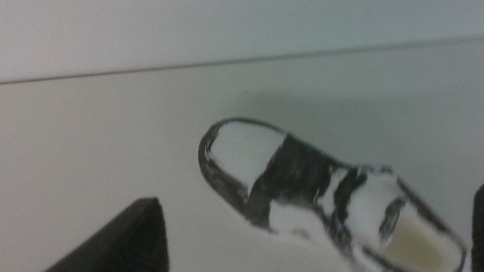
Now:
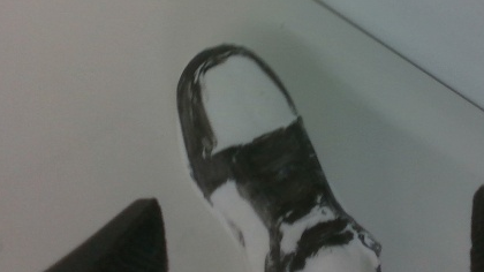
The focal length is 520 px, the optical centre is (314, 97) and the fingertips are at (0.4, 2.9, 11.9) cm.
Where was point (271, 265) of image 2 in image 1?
[328, 230]
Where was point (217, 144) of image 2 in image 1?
[247, 187]
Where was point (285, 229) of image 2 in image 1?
[321, 201]
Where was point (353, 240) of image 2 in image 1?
[368, 175]
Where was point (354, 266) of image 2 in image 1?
[379, 190]
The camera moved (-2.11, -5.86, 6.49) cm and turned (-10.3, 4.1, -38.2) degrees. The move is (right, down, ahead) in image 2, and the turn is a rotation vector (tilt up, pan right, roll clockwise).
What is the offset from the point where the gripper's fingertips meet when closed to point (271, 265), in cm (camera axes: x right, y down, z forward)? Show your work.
Match in image 1: (328, 230)
Lens distortion: small
Corrected for the turn = (328, 230) rotated by (10.3, -4.1, 38.2) degrees = (240, 110)
Disparity in y = 110 - 265 = -155 px
Pixels from centre = 110 - 97 = 13 px
Depth = (focal length · move down - pixels from centre · move ahead) / disparity = (520 · (-5.86) - 13 · 6.49) / (-155) = (-3047.2 - 84.37) / (-155) = -3131.57 / (-155) = 20.2 cm
Right of the camera = (x - centre x) · depth / focal length = (271 - 314) · 20.2 / 520 = -1.7 cm
Down from the camera = (y - centre y) · depth / focal length = (265 - 97) · 20.2 / 520 = 6.5 cm
From the fingertips = (right, down, depth) - fingertips = (-1.7, 6.5, 20.2) - (0.4, 2.9, 11.9) = (-2.1, 3.6, 8.3) cm
Between the fingers? no
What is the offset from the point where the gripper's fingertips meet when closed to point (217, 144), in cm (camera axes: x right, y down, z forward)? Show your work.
Match in image 1: (247, 187)
Lens distortion: small
Corrected for the turn = (247, 187) rotated by (10.3, -4.1, 38.2) degrees = (200, 27)
Disparity in y = 27 - 144 = -117 px
Pixels from centre = 27 - 97 = -70 px
Depth = (focal length · move down - pixels from centre · move ahead) / disparity = (520 · (-5.86) - (-70) · 6.49) / (-117) = (-3047.2 - (-454.3)) / (-117) = -2592.9 / (-117) = 22.2 cm
Right of the camera = (x - centre x) · depth / focal length = (217 - 314) · 22.2 / 520 = -4.1 cm
Down from the camera = (y - centre y) · depth / focal length = (144 - 97) · 22.2 / 520 = 2.0 cm
From the fingertips = (right, down, depth) - fingertips = (-4.1, 2.0, 22.2) - (0.4, 2.9, 11.9) = (-4.5, -0.9, 10.3) cm
Between the fingers? no
